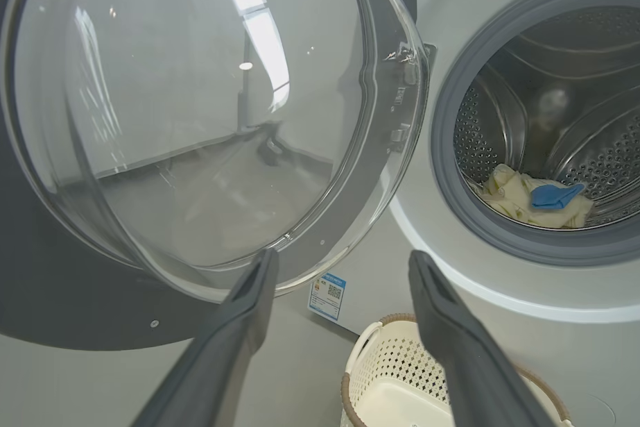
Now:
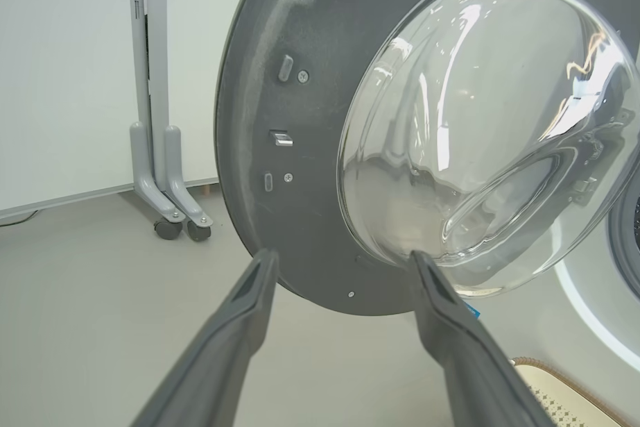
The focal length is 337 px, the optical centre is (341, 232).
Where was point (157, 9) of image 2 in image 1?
out of view
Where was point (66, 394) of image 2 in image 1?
out of view
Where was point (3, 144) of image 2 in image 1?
out of view
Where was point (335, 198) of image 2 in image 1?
[34, 211]
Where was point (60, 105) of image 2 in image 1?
out of view
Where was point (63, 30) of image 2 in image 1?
out of view
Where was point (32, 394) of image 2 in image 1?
out of view
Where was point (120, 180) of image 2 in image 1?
out of view
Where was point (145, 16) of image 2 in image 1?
out of view
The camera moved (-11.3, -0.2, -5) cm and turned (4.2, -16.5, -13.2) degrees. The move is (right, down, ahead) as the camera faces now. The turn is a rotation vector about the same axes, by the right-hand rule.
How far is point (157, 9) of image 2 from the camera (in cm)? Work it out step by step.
Same point in image 1: out of view, so can't triangulate
Depth by eye ≈ 74.9 cm
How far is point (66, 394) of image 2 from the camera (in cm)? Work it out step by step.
Same point in image 1: out of view, so can't triangulate
Depth by eye ≈ 51.5 cm
